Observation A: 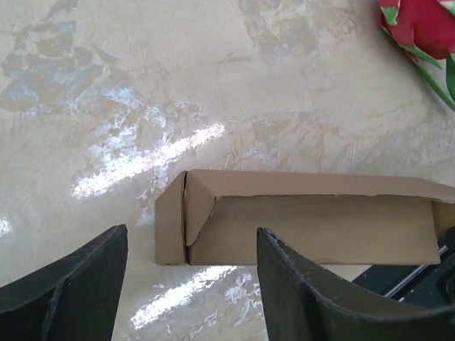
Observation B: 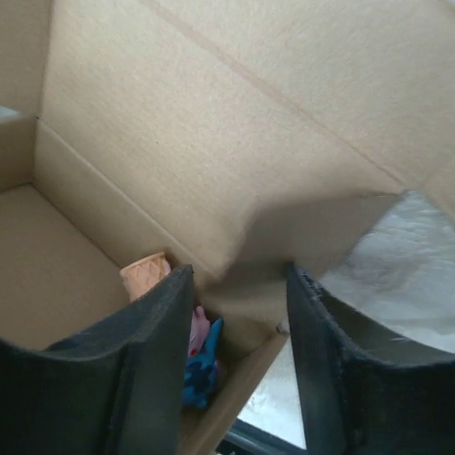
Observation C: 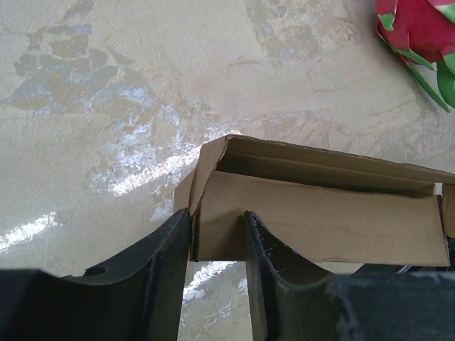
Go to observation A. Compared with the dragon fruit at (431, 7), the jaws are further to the left in the image.
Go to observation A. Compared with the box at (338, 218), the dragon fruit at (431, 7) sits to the right in the photo.
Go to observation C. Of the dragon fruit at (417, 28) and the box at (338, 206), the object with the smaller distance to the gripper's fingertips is the box.
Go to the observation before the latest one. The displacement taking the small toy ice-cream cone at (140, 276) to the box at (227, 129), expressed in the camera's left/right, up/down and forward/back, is 0.044 m right, 0.064 m up and 0.030 m back.
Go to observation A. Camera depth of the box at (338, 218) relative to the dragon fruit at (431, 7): closer.
